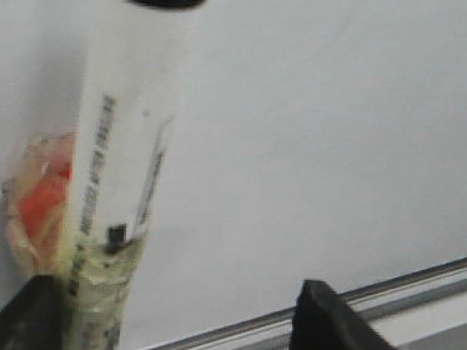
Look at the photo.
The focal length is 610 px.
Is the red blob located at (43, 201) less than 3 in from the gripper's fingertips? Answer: yes
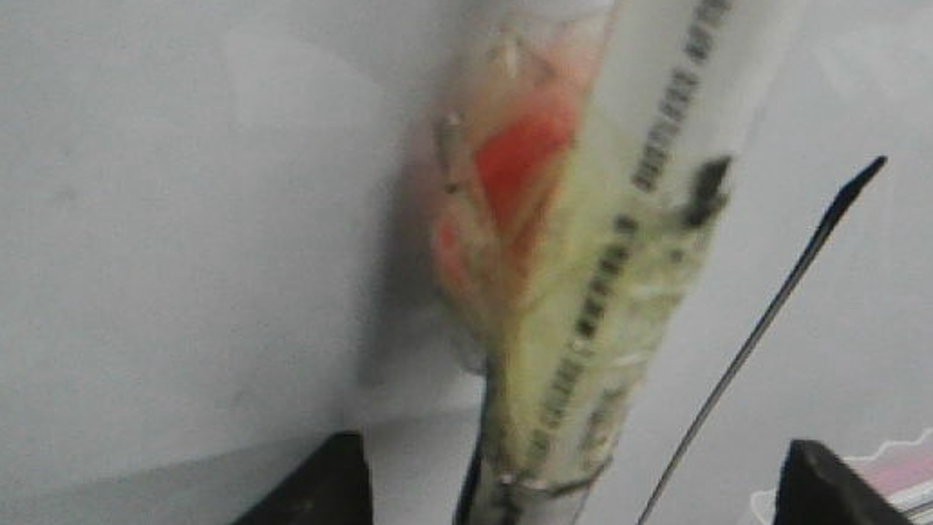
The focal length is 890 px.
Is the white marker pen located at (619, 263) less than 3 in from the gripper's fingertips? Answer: yes
